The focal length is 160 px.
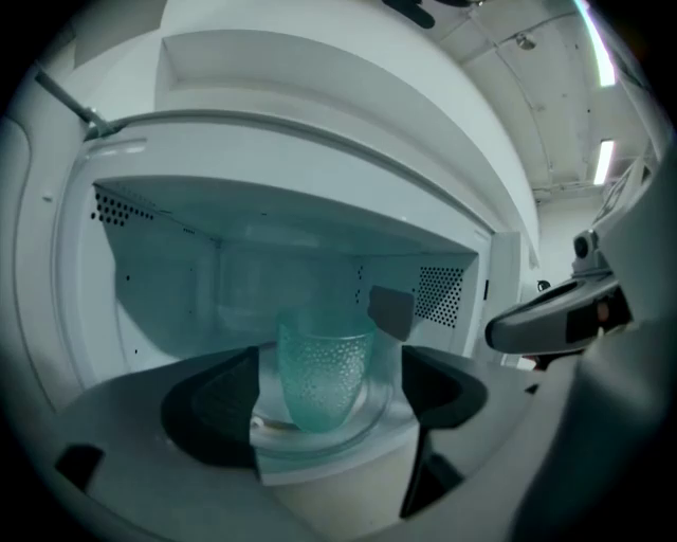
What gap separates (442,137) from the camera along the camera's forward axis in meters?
0.418

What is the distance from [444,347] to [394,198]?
165mm

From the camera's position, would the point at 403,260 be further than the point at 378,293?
No

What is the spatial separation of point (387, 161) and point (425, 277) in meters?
0.152

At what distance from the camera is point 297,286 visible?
12.83 inches

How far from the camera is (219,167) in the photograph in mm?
50

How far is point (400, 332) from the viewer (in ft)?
0.696

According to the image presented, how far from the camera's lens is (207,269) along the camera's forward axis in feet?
0.748

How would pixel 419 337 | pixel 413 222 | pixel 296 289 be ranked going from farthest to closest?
pixel 296 289 > pixel 419 337 > pixel 413 222

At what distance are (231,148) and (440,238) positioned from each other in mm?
137

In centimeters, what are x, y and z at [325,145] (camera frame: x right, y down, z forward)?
(-0.6, -5.9, 6.4)

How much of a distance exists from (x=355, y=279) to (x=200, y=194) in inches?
12.15

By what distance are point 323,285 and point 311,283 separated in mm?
26

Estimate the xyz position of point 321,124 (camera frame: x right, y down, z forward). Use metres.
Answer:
(-0.047, -0.389, 0.334)

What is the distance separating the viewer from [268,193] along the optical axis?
0.065m

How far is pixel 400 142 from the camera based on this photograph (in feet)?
1.444

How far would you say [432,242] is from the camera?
12.3 centimetres

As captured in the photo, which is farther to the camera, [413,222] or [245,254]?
[245,254]

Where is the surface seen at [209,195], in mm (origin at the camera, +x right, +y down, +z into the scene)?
(-69, -40, 67)

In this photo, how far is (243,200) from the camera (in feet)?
0.240

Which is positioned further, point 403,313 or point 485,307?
point 403,313

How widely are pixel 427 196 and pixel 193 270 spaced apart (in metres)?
0.294

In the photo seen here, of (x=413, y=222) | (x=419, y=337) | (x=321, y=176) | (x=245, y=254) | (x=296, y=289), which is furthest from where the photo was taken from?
(x=296, y=289)
